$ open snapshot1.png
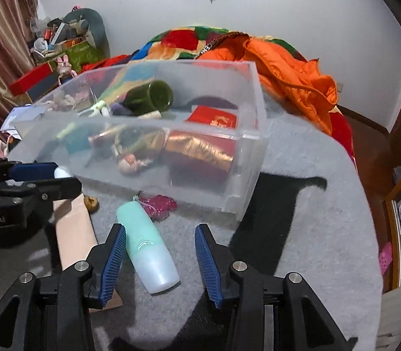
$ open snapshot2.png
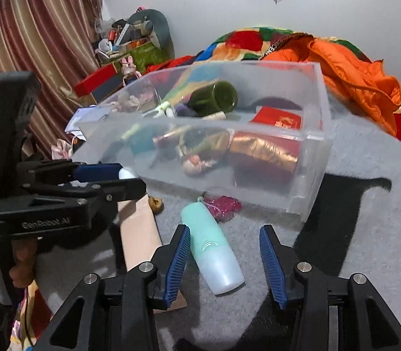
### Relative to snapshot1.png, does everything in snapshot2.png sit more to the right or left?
Right

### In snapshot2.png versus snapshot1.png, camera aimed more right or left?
Left

